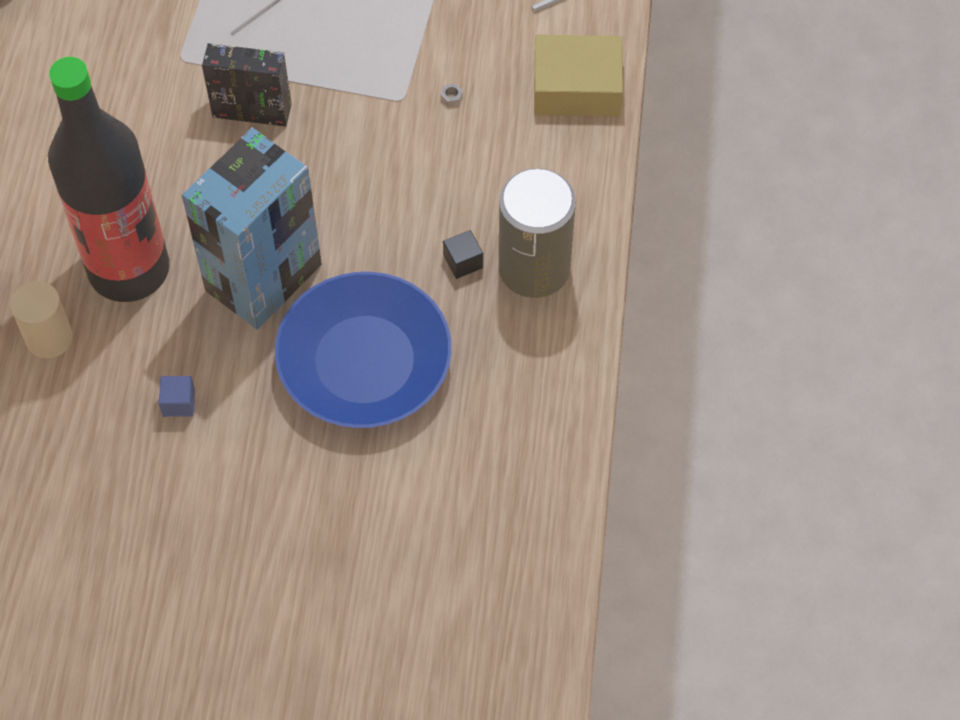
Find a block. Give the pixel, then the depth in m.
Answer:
[463,254], 1.808 m

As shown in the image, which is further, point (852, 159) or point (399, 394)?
point (852, 159)

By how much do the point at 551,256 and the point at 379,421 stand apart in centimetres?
20.8

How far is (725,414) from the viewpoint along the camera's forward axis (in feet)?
8.76

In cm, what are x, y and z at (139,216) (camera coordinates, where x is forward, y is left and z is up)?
(171.6, 29.2, 12.3)

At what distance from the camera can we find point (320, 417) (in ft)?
5.69

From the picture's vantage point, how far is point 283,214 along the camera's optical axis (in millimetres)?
1705

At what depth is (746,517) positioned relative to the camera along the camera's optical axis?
2600mm

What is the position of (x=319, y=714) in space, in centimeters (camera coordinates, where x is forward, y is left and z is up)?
(163.8, 13.1, -29.0)

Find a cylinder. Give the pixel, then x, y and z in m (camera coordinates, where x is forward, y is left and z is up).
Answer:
(41, 319), at (1.734, 0.380, 0.035)

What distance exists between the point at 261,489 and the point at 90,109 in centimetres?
36.1

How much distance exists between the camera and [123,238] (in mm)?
1724

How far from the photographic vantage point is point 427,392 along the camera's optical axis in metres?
1.75

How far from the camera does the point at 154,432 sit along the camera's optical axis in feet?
5.76

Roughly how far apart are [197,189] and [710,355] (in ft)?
3.86

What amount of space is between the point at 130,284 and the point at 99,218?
0.377ft

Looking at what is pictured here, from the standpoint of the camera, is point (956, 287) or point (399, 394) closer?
point (399, 394)

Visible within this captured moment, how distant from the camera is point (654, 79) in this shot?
9.582ft

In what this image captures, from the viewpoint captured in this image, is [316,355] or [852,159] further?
[852,159]
